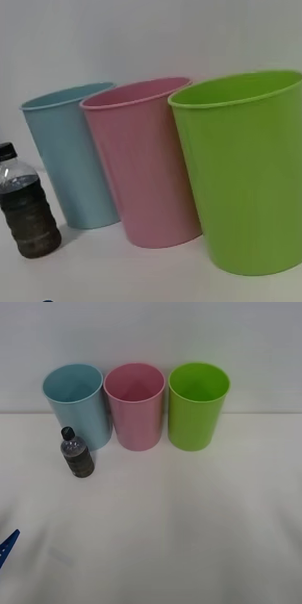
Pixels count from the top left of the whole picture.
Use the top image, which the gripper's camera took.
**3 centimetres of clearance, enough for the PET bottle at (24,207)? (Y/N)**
N

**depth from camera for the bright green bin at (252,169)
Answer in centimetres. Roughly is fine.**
~45 centimetres

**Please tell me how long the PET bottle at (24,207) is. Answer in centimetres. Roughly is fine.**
~19 centimetres

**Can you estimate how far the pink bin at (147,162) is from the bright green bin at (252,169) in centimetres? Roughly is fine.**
~16 centimetres

